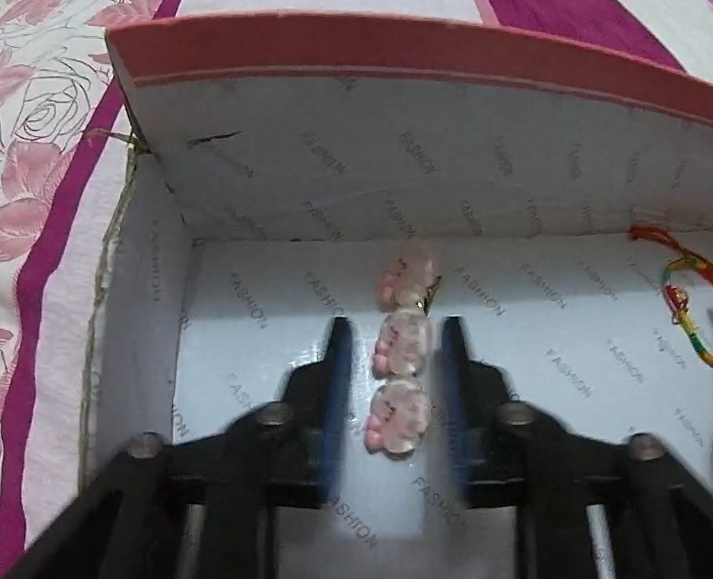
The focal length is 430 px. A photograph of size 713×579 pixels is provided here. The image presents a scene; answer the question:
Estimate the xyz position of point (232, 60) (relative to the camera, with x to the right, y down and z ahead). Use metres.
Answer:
(-0.027, -0.046, 0.077)

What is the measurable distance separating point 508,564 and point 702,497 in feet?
0.250

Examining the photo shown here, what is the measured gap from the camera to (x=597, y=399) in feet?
0.421

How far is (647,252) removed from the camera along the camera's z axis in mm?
158

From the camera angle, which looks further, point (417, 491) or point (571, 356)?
point (571, 356)

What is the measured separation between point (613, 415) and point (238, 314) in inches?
5.18

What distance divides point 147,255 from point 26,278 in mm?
73

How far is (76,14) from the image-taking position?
193 millimetres

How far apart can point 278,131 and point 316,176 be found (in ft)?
0.072

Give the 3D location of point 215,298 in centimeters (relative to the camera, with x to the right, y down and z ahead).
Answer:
(-4.6, 0.4, 13.5)

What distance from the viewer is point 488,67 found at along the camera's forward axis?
8.3 centimetres

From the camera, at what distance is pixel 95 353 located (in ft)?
0.249

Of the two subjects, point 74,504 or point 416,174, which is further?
point 416,174

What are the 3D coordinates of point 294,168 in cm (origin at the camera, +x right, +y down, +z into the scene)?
(-1.7, -3.3, 11.4)

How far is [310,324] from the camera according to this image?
0.134 m

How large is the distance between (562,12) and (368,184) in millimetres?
263

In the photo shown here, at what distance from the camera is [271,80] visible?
0.273 ft

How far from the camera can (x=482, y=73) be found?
8.5 cm

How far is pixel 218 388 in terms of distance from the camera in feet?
0.405

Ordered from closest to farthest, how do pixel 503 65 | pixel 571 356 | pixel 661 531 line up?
pixel 661 531 → pixel 503 65 → pixel 571 356

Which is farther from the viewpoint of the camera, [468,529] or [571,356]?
[571,356]

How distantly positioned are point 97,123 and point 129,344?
0.125m

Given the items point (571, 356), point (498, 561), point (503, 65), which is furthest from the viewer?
point (571, 356)
